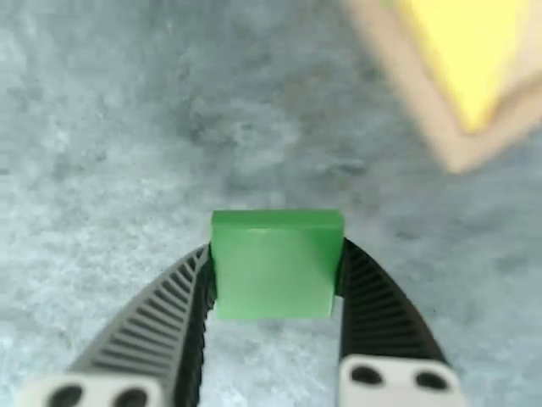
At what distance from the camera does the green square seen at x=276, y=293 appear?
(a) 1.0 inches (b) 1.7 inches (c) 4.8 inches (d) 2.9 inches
(c) 4.8 inches
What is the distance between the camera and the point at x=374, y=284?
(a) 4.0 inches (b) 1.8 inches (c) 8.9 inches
(a) 4.0 inches
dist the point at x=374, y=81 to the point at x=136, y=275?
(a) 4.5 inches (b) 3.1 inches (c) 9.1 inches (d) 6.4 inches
(a) 4.5 inches
